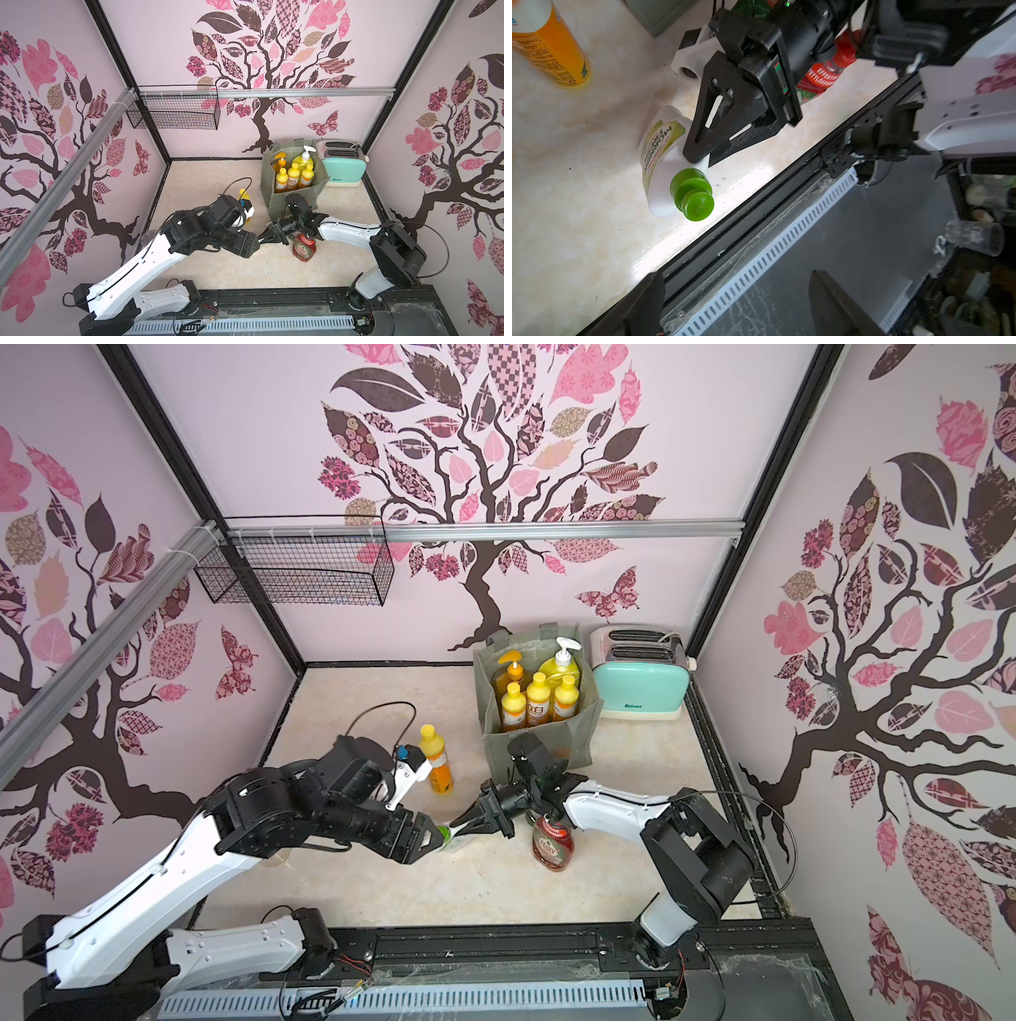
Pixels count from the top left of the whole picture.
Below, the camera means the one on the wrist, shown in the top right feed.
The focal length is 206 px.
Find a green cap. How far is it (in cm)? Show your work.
Location: (693, 195)
Edges: (681, 171), (705, 218)
Size in pixels = sqrt((705 - 681)^2 + (218 - 171)^2) = 53 px
True size: about 4.0 cm
Distance = focal length * true size / size in pixels = 206 * 4.0 / 53 = 15.5 cm
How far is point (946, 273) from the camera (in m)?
0.636
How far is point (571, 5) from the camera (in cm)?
28.3
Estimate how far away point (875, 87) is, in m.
0.519
